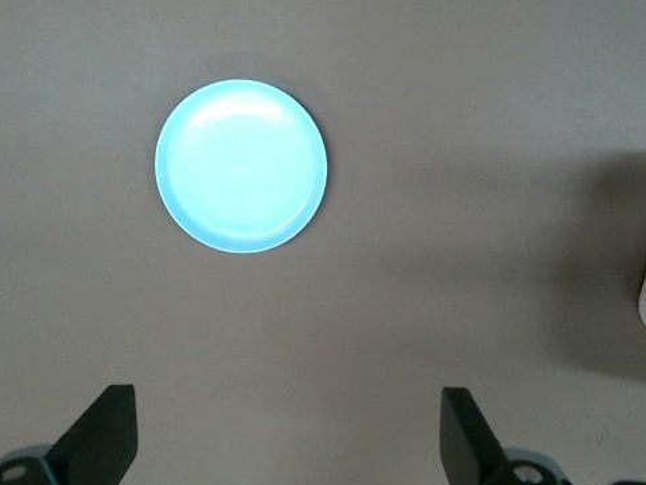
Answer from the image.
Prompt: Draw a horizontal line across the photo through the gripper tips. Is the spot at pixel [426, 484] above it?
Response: No.

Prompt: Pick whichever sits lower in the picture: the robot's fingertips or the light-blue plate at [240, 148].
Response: The robot's fingertips are lower in the picture.

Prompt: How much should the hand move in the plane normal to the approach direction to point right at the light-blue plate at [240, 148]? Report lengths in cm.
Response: You'd move 7.7 cm to the left and 10.5 cm up.

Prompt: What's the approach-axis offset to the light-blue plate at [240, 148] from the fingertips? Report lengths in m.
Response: Around 0.412 m to go.

